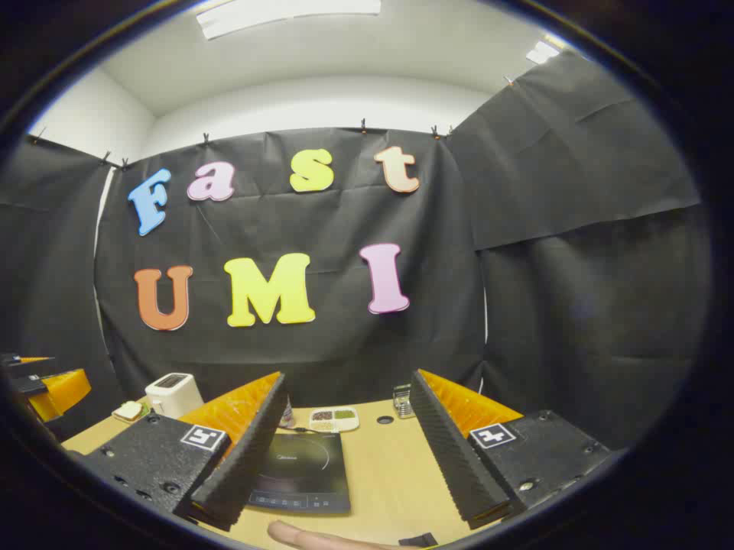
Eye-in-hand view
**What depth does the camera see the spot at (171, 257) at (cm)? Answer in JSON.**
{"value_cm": 81.9}

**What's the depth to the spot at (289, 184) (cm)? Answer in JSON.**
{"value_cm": 100.9}

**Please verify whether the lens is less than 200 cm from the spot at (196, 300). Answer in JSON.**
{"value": true}

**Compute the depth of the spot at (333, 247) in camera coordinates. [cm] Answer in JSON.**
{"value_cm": 99.3}

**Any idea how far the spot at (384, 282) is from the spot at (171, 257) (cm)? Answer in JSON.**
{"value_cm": 93.4}

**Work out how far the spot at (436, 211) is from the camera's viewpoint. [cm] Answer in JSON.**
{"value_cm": 105.3}

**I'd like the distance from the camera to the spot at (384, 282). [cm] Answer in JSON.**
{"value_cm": 97.1}

